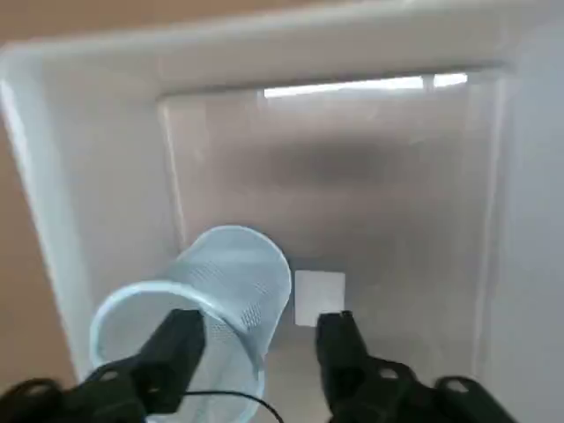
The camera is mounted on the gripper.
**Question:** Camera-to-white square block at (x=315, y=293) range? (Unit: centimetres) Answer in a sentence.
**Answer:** In this image, the depth of the white square block at (x=315, y=293) is roughly 24.7 cm.

